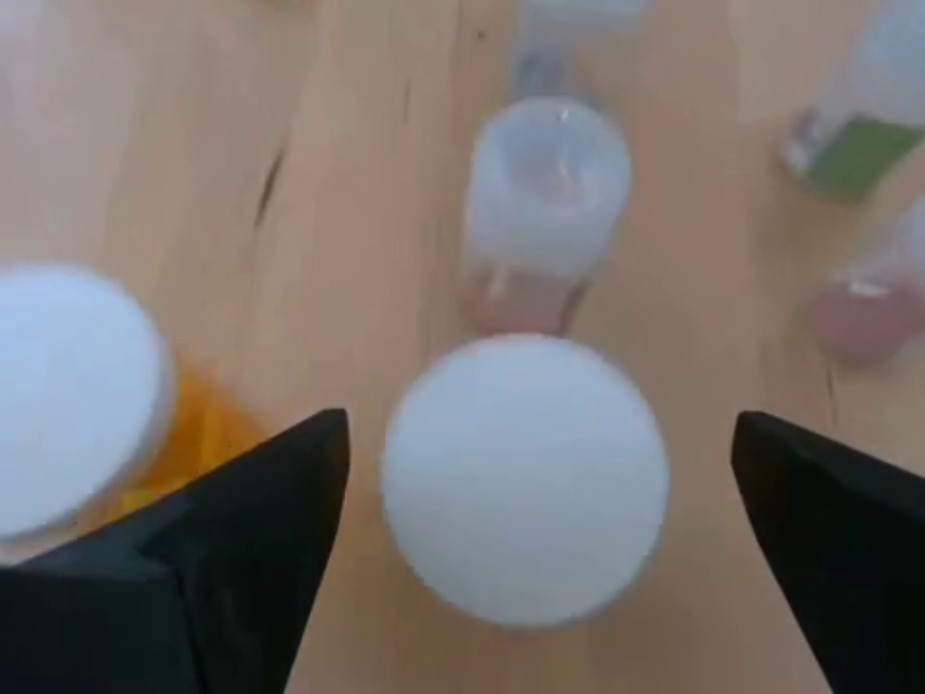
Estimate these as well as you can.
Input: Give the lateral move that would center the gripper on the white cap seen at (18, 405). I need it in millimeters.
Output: Looks like 79 millimeters left.
